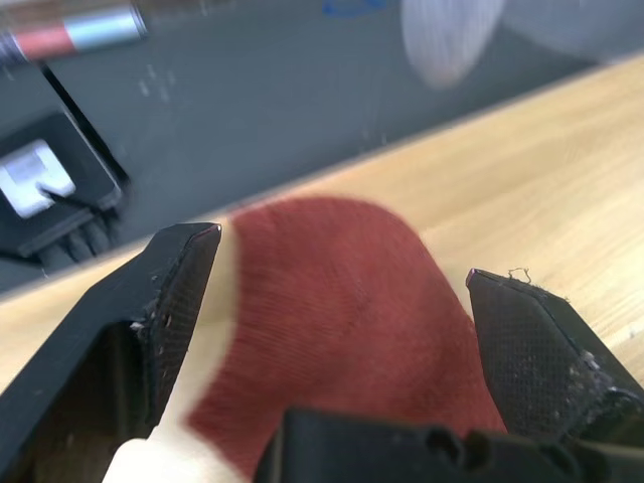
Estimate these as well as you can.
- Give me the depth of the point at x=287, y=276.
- Approx. 12.5 cm
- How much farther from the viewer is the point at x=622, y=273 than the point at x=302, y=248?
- Approx. 2.3 cm
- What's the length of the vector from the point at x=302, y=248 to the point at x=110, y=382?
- Approx. 7.8 cm
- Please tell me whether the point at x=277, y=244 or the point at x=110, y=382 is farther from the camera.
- The point at x=277, y=244
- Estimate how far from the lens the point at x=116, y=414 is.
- Approx. 6.3 cm
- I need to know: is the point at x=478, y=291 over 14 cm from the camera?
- No
